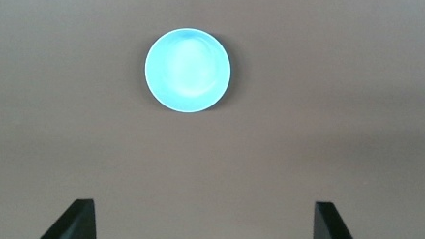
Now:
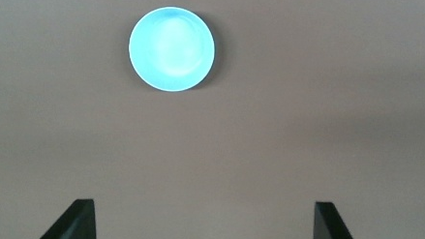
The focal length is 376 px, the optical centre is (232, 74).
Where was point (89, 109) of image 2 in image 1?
[101, 127]
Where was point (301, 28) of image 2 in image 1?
[316, 53]
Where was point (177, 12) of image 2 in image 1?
[194, 33]
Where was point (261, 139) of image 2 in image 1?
[273, 163]
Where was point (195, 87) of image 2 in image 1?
[208, 109]
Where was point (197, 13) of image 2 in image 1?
[213, 34]
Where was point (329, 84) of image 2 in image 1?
[343, 110]
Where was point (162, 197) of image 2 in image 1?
[169, 219]
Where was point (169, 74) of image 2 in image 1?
[183, 94]
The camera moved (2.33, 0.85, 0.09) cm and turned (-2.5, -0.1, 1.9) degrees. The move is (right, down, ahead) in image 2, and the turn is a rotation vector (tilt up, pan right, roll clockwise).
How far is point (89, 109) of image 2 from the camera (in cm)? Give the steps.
Match in image 1: (101, 127)
Lens distortion: small
Corrected for the turn = (101, 127) rotated by (2.5, 0.1, -1.9) degrees = (104, 115)
Parallax in x = 104 - 89 = 15 px
Pixels from centre = 104 - 232 = -128 px
Depth = (focal length * move right - pixels from centre * move ahead) / parallax = (376 * 2.33 - (-128) * 0.09) / 15 = (876.08 - (-11.52)) / 15 = 887.6 / 15 = 59.2 cm
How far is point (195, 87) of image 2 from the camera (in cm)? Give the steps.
Match in image 1: (208, 109)
Lens distortion: small
Corrected for the turn = (208, 109) rotated by (2.5, 0.1, -1.9) degrees = (210, 93)
Parallax in x = 210 - 195 = 15 px
Pixels from centre = 210 - 232 = -22 px
Depth = (focal length * move right - pixels from centre * move ahead) / parallax = (376 * 2.33 - (-22) * 0.09) / 15 = (876.08 - (-1.98)) / 15 = 878.06 / 15 = 58.5 cm
